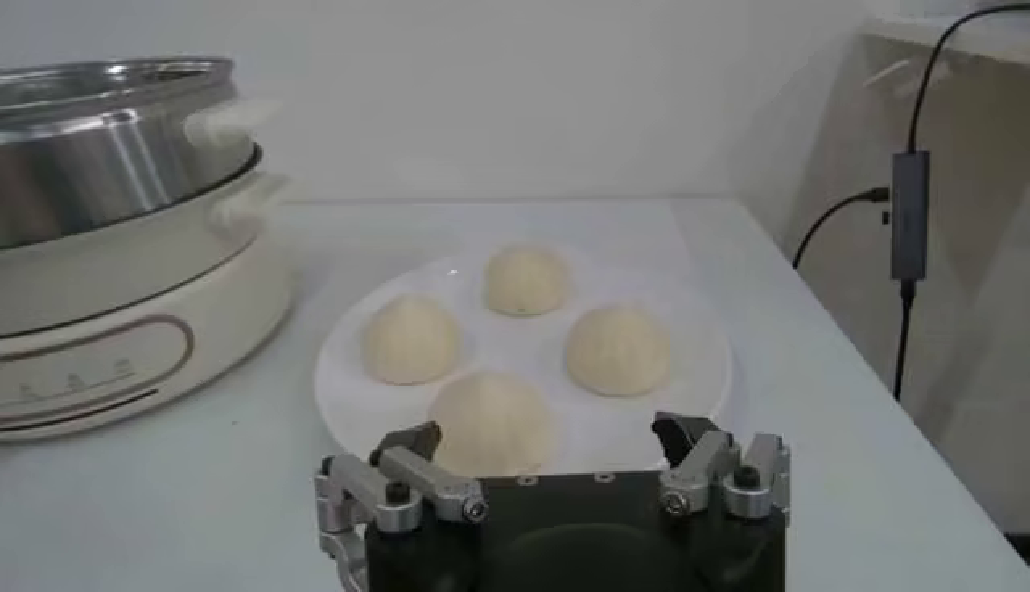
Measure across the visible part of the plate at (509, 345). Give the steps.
Real size ≈ 31.4 cm
Edge pixels: (326, 337), (730, 377)
Size in pixels = √((730 − 326)² + (377 − 337)²) = 406 px
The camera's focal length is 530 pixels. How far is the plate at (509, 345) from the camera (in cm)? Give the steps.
Depth = focal length × real size / size in pixels = 530 × 31.4 / 406 = 41.0 cm
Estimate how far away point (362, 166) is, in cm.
75.8
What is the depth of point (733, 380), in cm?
40.3
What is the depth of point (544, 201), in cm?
75.8
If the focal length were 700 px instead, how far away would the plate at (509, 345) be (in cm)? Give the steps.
Depth = focal length × real size / size in pixels = 700 × 31.4 / 406 = 54.1 cm
